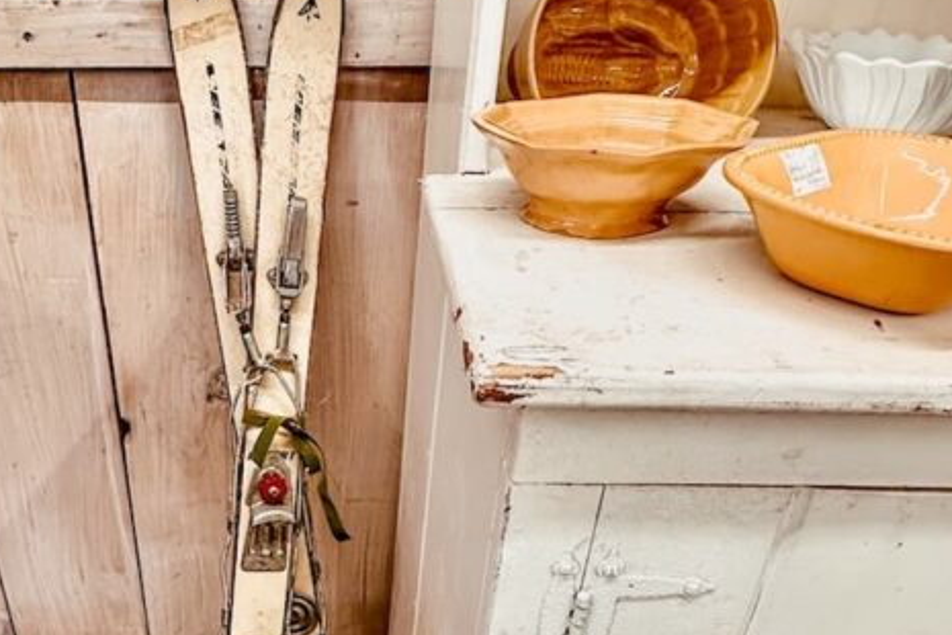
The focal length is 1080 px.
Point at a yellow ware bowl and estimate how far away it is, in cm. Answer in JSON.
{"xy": [609, 156], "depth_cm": 83.8}
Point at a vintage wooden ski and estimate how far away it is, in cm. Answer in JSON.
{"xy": [265, 332], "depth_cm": 130.1}
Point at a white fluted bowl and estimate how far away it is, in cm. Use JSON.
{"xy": [897, 78], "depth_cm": 102.3}
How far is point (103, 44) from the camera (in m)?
1.208
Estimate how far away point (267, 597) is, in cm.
137.4
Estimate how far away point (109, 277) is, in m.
1.365
